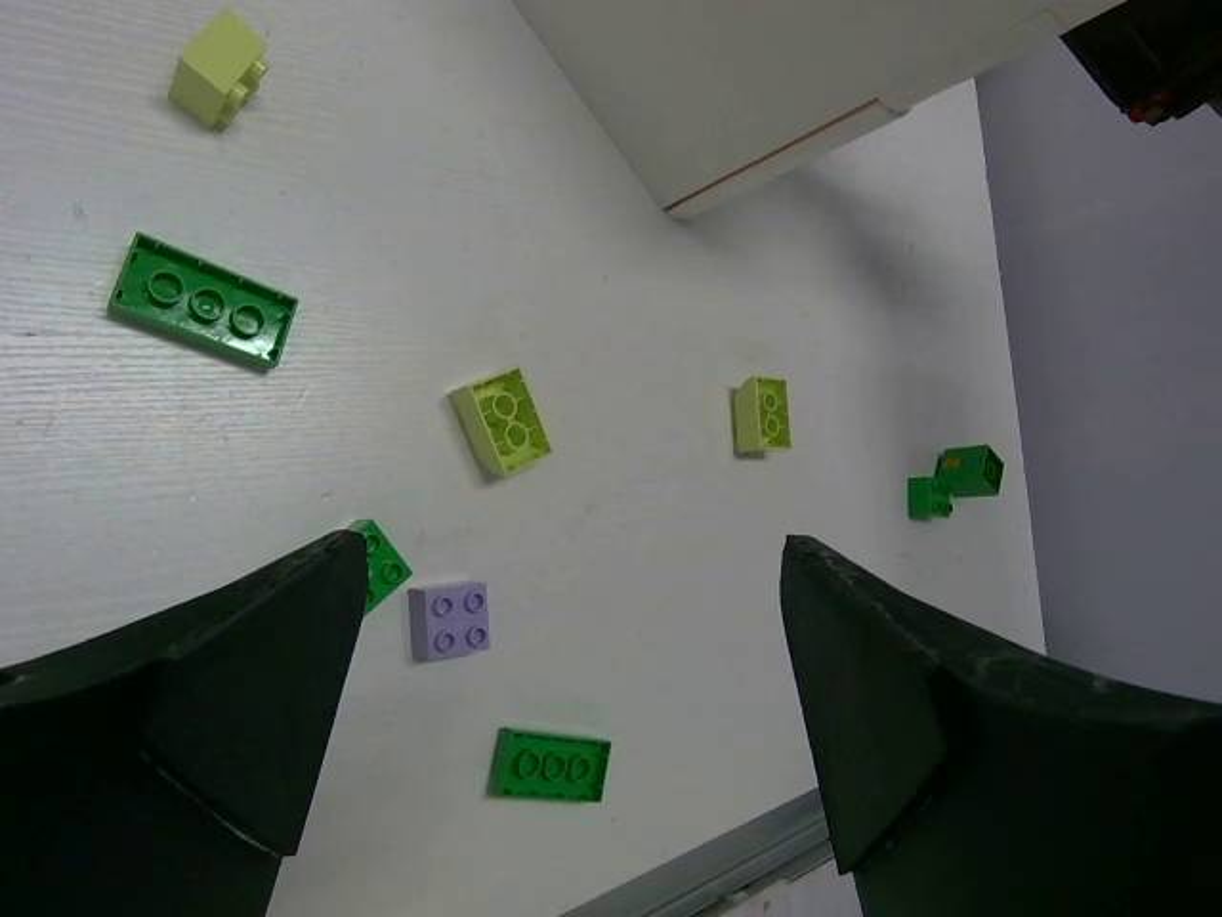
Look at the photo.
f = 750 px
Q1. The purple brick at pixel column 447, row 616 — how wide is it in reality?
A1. 35 mm

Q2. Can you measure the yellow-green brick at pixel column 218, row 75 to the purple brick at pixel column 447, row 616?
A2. 240 mm

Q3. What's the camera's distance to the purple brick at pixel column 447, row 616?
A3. 340 mm

